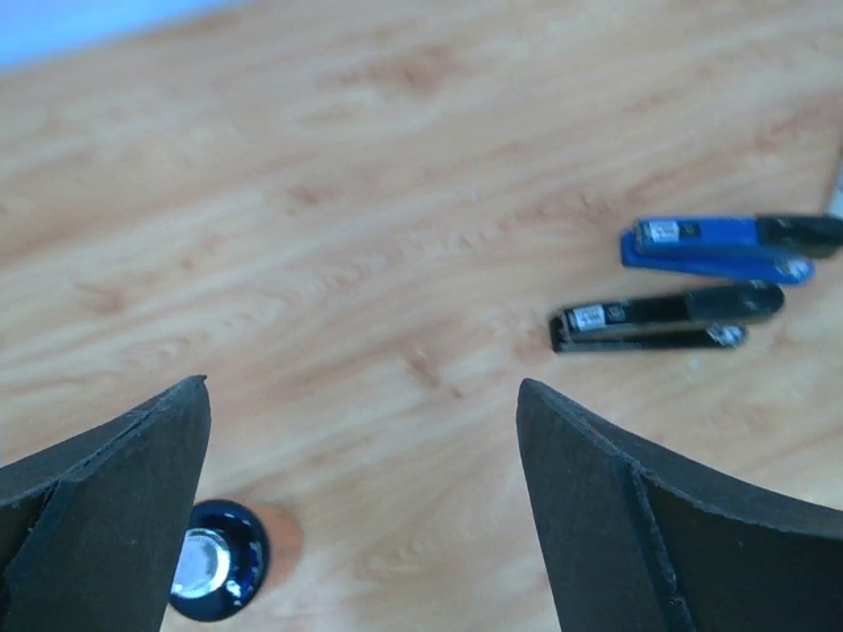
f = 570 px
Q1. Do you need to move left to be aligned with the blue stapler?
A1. no

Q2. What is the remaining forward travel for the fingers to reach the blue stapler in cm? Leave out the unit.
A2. 23.3

